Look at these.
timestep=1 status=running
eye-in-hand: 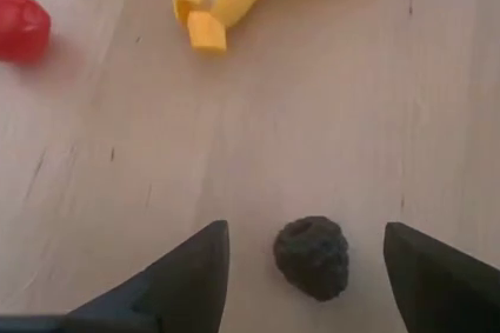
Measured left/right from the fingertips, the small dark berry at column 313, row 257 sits 0.5 cm right.
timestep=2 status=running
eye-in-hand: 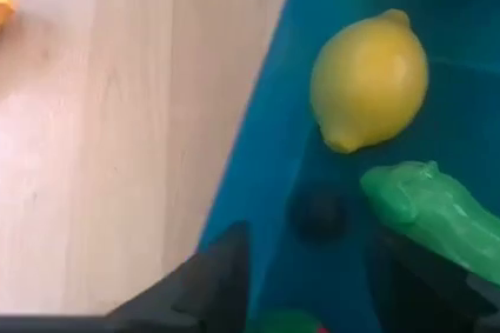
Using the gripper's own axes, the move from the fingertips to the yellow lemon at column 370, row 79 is 2.7 cm right, 4.2 cm up and 4.2 cm forward.
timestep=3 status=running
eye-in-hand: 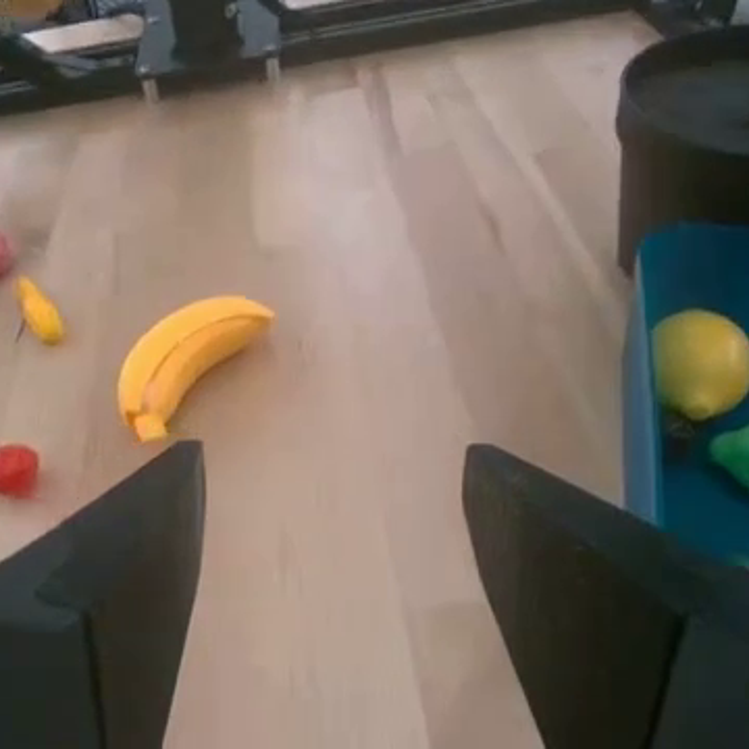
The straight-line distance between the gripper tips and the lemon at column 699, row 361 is 23.1 cm.
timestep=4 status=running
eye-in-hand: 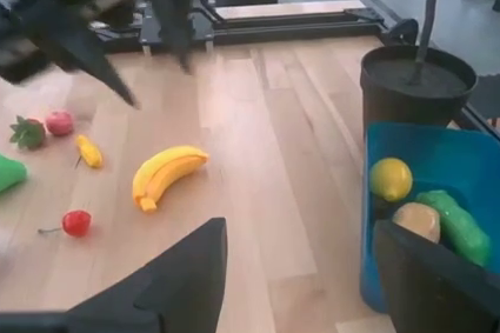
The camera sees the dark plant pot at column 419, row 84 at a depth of 41.1 cm.
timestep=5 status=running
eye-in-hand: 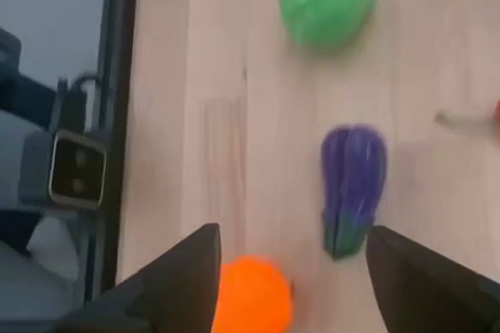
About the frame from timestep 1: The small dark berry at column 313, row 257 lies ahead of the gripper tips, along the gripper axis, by 0.6 cm.
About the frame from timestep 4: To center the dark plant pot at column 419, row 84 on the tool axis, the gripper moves 15.8 cm right and 0.9 cm up.
